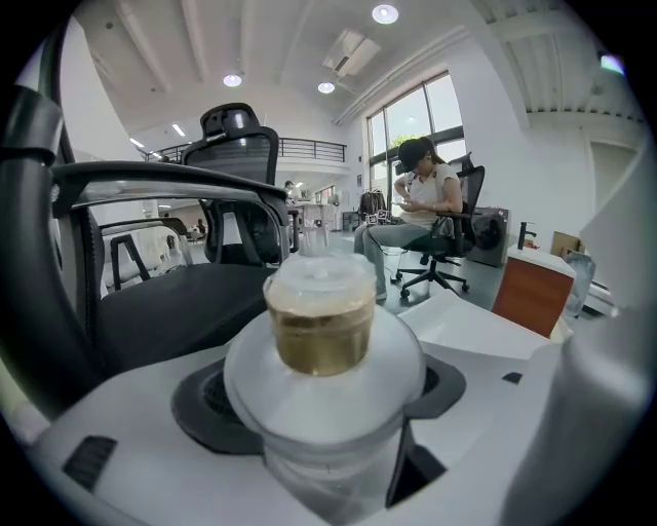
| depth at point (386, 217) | 1.011 metres |
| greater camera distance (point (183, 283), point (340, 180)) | point (340, 180) |
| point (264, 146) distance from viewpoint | 0.531 metres |
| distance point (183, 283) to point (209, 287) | 0.115 metres |
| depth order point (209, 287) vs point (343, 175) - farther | point (343, 175) |
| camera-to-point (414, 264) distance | 1.783 metres |
